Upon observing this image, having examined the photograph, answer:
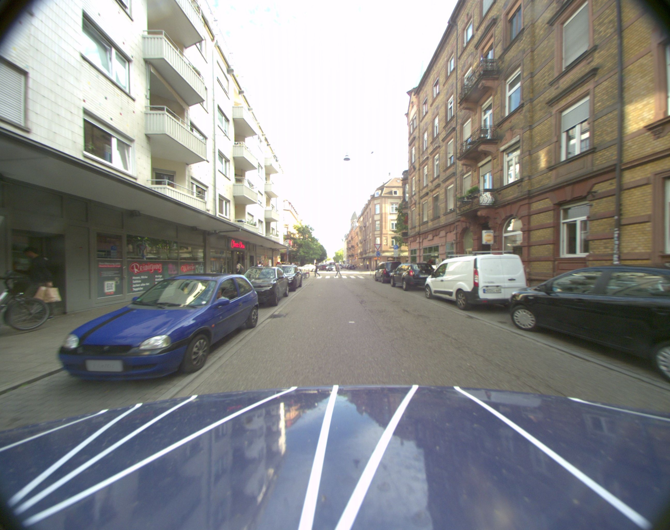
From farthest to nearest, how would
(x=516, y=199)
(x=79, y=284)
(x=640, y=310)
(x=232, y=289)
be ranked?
(x=516, y=199), (x=79, y=284), (x=232, y=289), (x=640, y=310)

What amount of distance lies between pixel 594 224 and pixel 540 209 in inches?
89.7

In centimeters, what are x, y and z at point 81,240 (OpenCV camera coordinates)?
(-755, -81, 696)

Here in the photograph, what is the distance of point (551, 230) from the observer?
9619mm

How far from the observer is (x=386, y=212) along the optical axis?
160ft

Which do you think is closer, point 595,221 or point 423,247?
point 595,221

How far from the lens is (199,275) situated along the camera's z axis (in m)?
13.1

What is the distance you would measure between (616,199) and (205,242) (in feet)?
57.4

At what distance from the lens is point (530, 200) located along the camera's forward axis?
1048 cm

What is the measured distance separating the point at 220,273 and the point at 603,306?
20.5 meters

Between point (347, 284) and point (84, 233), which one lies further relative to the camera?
point (347, 284)

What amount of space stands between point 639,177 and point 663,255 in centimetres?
232

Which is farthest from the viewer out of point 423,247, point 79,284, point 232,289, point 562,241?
point 423,247

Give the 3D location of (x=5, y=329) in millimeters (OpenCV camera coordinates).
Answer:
(-6472, 1203, 4609)

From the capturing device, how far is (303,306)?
9582 mm

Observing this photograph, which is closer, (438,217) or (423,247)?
(438,217)

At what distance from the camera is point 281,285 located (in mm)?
9698

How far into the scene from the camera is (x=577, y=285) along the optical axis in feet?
14.1

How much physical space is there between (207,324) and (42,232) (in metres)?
6.05

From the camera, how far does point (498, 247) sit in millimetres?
12515

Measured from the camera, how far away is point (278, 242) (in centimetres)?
2631

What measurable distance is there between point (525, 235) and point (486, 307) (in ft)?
20.9

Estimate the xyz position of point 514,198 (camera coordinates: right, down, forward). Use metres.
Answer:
(8.58, -3.33, 11.32)
